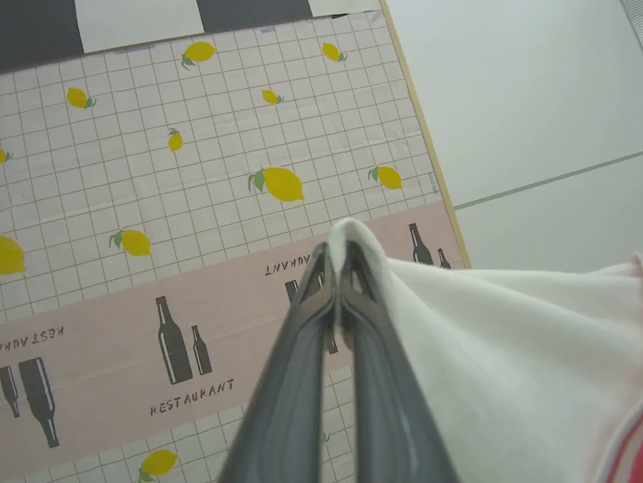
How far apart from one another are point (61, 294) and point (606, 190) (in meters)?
1.330

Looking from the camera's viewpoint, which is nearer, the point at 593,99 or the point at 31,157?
the point at 31,157

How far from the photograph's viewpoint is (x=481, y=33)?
2.723 ft

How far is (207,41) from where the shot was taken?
660 mm

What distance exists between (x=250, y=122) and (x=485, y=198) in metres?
0.599

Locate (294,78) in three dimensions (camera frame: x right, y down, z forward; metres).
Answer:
(-0.058, -0.347, 0.680)

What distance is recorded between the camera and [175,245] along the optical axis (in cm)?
61.2

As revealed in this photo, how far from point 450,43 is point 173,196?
2.554 ft

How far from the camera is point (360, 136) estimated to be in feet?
2.252

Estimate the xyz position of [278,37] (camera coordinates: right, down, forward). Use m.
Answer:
(-0.092, -0.441, 0.685)

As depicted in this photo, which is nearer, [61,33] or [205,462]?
[205,462]

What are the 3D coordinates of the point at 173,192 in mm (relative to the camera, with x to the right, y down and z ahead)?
(-284, -94, 622)

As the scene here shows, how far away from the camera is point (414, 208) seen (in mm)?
685

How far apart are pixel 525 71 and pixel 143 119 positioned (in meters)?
0.951

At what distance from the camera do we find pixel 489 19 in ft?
2.745

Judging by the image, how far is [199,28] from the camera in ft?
2.164

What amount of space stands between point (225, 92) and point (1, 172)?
17.38 inches

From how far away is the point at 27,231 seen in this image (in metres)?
0.577

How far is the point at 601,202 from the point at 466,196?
43.0 cm

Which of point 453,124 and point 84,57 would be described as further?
point 453,124

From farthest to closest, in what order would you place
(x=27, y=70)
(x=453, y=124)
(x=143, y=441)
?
(x=453, y=124), (x=27, y=70), (x=143, y=441)

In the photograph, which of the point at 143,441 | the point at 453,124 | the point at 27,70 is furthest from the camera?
the point at 453,124

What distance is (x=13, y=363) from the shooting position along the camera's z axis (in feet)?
1.784
